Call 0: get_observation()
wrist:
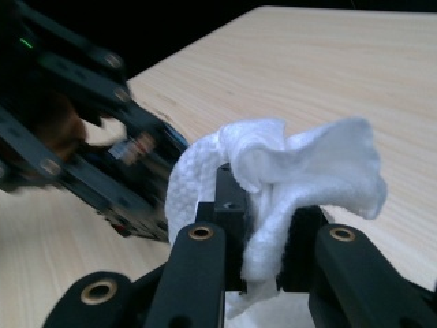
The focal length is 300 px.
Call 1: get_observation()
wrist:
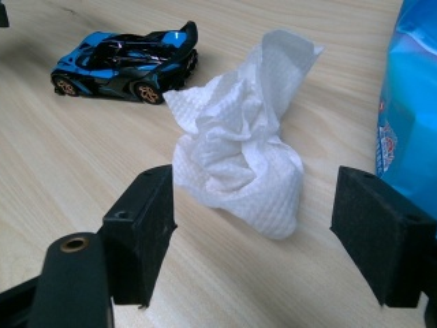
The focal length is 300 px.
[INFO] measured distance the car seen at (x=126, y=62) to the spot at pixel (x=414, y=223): 235 mm
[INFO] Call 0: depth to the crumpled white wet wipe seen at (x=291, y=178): 83 mm
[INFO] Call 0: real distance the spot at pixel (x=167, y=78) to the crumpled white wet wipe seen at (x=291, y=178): 428 mm
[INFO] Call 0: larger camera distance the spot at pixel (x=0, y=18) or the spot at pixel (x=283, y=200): The spot at pixel (x=0, y=18)
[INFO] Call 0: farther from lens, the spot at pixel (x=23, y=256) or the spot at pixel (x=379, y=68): The spot at pixel (x=379, y=68)
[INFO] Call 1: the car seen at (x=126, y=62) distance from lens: 243 mm
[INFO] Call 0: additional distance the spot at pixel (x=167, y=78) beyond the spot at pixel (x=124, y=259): 237 mm
